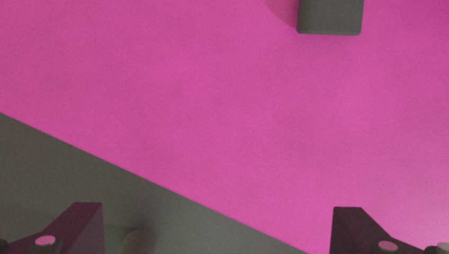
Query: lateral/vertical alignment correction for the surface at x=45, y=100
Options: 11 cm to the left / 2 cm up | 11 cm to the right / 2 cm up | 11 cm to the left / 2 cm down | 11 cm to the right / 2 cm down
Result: 11 cm to the left / 2 cm up
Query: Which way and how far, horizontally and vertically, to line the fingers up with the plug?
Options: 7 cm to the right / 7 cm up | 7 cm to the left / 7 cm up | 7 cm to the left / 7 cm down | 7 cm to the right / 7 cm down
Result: 7 cm to the right / 7 cm up
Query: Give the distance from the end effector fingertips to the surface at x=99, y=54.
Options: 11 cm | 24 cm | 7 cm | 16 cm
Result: 16 cm
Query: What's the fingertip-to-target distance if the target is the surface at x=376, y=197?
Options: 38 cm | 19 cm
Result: 19 cm
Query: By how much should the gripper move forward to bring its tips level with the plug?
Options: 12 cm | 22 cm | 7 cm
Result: 12 cm
